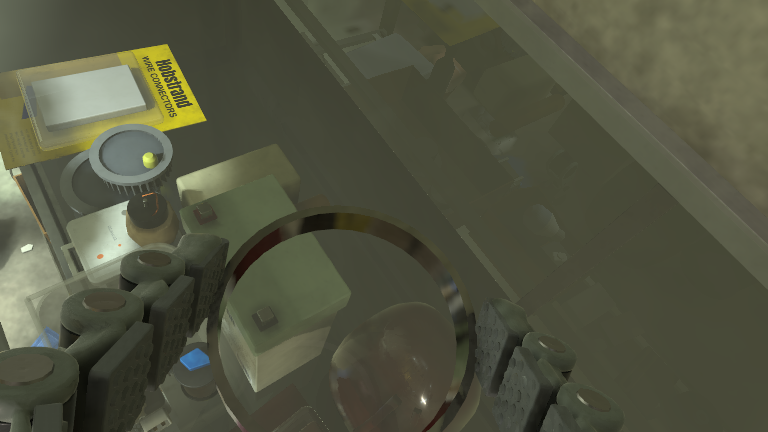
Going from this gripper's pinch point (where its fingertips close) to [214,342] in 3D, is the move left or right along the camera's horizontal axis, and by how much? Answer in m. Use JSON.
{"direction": "left", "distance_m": 0.040}

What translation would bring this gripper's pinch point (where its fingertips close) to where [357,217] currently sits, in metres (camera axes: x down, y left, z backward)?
(-0.030, 0.000, -0.031)

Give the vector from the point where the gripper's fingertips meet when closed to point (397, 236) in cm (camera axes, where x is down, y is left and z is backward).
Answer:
(-2.3, -1.4, -3.5)

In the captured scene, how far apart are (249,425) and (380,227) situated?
8.0 cm

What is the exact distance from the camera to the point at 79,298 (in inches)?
3.89

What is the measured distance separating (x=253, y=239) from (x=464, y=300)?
0.244ft

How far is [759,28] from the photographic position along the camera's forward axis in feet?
1.169

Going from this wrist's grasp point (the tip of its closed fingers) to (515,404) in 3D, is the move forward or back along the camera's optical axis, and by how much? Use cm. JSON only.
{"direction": "back", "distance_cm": 2.1}

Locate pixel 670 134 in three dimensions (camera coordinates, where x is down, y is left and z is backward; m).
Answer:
(-0.063, -0.220, -0.372)

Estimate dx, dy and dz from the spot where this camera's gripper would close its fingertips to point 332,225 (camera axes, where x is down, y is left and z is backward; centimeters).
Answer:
(-2.7, 1.0, -3.5)

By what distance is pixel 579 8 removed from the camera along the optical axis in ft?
1.516

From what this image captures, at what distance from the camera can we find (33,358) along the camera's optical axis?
3.11 inches

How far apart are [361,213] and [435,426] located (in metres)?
0.075

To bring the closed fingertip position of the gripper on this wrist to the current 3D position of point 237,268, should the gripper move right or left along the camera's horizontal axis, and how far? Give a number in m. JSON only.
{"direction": "left", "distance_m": 0.038}

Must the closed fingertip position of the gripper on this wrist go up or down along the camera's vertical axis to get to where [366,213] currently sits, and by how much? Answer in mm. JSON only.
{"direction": "up", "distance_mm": 32}

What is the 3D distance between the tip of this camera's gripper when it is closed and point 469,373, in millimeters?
42

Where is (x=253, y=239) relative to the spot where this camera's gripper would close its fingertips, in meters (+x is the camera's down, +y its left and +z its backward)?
(-0.023, 0.034, -0.015)

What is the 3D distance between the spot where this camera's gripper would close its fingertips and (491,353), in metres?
0.043

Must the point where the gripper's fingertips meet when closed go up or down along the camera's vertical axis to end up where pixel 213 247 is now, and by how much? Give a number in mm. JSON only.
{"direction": "up", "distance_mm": 22}

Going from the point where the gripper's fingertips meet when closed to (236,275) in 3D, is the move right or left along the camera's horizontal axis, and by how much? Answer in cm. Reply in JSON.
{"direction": "left", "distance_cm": 3.9}
